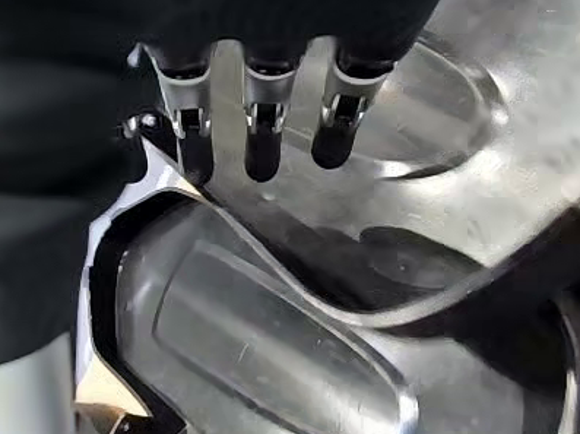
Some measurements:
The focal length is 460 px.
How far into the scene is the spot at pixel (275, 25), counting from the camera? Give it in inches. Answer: 3.2
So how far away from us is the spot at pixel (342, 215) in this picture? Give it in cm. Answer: 19.6
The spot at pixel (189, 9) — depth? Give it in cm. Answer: 7.0
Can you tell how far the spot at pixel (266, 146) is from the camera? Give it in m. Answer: 0.160
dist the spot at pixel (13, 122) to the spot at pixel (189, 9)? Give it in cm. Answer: 3.5
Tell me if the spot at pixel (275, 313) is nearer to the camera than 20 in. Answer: yes
